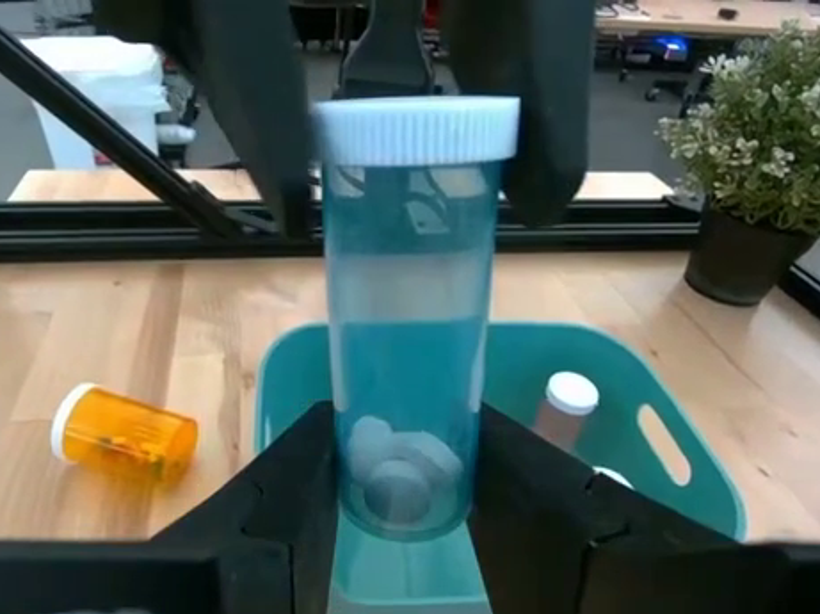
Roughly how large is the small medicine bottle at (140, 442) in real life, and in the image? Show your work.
Real size ≈ 7.6 cm
Opposite edges: (55, 414), (191, 460)
Size in pixels = √((191 - 55)² + (460 - 414)²) = 144 px
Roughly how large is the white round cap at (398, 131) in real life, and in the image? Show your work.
Real size ≈ 2.3 cm
Opposite edges: (319, 131), (516, 131)
Size in pixels = 516 - 319 = 197 px
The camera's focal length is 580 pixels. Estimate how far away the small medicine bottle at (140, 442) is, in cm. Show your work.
Depth = focal length × real size / size in pixels = 580 × 7.6 / 144 = 30.6 cm
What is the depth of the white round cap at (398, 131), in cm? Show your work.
Depth = focal length × real size / size in pixels = 580 × 2.3 / 197 = 6.8 cm
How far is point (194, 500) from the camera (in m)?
0.314
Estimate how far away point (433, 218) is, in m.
0.068
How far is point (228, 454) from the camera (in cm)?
33.9
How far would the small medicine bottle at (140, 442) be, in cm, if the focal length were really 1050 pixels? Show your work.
Depth = focal length × real size / size in pixels = 1050 × 7.6 / 144 = 55.4 cm
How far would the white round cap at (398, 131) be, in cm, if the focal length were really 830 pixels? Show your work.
Depth = focal length × real size / size in pixels = 830 × 2.3 / 197 = 9.7 cm
